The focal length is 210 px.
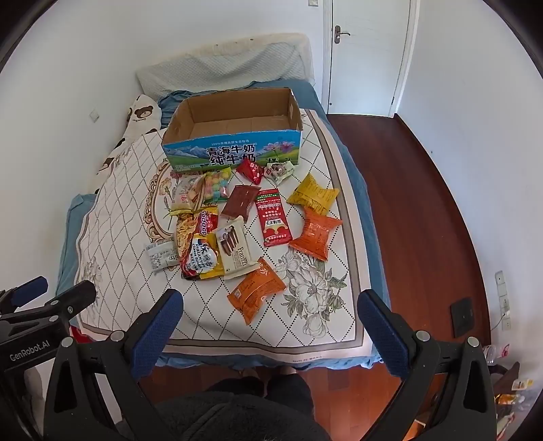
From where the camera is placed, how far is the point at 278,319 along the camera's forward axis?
310 millimetres

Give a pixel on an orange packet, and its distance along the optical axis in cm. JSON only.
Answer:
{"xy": [256, 290], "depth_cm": 30.3}

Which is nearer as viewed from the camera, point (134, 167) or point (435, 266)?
point (134, 167)

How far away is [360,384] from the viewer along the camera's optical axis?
686 millimetres

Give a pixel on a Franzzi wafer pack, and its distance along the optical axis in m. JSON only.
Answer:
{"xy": [236, 248], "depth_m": 0.340}

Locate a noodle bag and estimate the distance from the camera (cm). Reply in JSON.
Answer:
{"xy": [199, 244], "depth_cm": 35.7}

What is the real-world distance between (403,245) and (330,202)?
3.212 feet

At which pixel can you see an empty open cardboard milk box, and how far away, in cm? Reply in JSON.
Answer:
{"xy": [234, 139], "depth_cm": 36.0}

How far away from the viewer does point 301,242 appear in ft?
1.106

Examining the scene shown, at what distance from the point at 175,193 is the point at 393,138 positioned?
74.53 inches

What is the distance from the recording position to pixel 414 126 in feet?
4.511

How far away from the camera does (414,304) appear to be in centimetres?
85.1

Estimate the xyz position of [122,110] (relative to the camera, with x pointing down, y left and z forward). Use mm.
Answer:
(-842, 1038, 1070)

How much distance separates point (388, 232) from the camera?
1087 mm

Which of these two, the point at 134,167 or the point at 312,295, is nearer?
the point at 312,295

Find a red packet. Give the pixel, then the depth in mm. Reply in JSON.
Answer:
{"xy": [273, 217], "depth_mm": 373}

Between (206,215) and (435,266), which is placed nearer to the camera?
(206,215)

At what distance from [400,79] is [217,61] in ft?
5.230

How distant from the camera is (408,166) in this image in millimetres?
1343

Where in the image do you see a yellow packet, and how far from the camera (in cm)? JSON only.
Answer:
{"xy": [314, 193], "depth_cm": 36.3}

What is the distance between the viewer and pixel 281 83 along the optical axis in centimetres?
128.9

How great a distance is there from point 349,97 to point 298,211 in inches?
69.38

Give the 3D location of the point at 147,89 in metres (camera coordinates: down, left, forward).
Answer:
(-1.146, 0.983, 1.248)
